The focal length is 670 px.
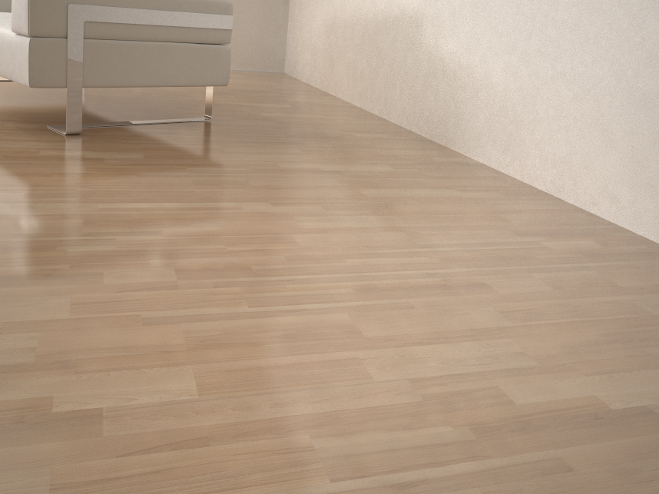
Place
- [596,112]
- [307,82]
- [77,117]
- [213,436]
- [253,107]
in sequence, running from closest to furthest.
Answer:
[213,436] < [596,112] < [77,117] < [253,107] < [307,82]

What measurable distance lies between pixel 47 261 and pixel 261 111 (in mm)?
2309

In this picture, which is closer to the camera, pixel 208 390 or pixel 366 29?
pixel 208 390

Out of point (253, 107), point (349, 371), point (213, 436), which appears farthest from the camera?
point (253, 107)

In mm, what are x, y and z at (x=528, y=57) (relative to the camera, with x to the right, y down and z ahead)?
(743, -704, 2437)

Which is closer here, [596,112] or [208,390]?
[208,390]

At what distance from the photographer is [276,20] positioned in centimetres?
556

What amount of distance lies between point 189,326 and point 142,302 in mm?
132

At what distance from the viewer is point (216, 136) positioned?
111 inches

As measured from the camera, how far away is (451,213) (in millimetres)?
2031

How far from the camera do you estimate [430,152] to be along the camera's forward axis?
2.90 m

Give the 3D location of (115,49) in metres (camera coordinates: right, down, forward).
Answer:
(-0.85, -0.78, 2.59)

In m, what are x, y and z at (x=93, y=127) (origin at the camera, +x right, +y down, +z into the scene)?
(-0.99, -0.50, 2.78)

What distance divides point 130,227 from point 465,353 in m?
0.88

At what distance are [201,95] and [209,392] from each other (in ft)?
10.4

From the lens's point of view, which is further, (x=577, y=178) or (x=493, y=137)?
(x=493, y=137)

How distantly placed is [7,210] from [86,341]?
0.74 meters

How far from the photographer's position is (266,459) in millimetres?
902

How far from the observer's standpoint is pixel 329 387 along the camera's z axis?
107 centimetres

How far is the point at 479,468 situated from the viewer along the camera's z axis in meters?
0.92

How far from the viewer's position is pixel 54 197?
1.83m

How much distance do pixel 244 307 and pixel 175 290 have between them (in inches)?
5.9

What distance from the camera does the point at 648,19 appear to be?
1.88m
